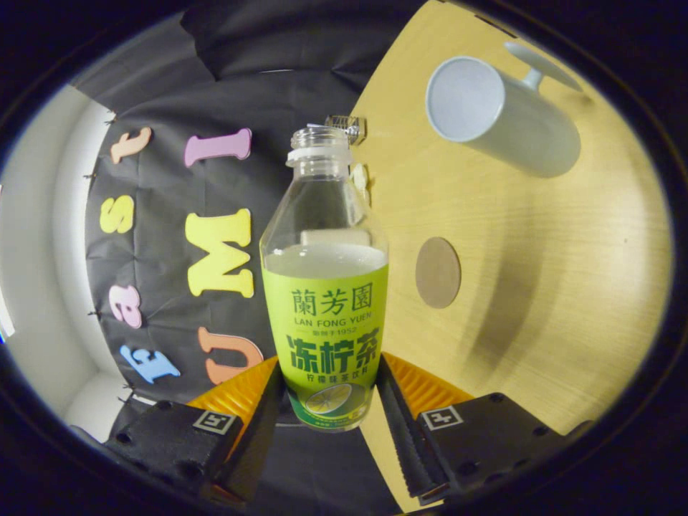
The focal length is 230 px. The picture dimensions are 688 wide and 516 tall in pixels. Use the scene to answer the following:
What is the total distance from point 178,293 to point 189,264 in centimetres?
14.3

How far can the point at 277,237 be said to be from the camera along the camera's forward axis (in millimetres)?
94

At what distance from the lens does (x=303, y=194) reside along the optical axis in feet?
0.32

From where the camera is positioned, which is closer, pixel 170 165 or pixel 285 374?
pixel 285 374

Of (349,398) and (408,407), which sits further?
(349,398)

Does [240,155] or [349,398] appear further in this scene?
[240,155]

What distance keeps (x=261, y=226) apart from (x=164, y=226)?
390 millimetres

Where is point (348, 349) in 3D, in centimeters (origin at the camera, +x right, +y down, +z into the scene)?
(0.3, 4.9, 10.1)

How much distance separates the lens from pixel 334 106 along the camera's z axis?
0.69 meters

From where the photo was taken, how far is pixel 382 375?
0.395 ft

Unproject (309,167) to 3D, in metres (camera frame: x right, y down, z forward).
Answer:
(-0.015, -0.048, 0.097)

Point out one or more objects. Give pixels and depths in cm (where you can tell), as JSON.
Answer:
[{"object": "wooden table", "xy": [568, 272]}, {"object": "cup", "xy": [501, 115]}, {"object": "uncapped bottle", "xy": [325, 287], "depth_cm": 9.0}]

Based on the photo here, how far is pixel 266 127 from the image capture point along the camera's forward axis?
66.6 cm

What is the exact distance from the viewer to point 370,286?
9.8 centimetres

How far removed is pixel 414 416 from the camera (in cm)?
7.0

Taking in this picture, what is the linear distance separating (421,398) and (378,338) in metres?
0.04

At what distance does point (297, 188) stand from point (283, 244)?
0.098 ft

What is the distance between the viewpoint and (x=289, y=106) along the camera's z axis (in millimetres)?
661
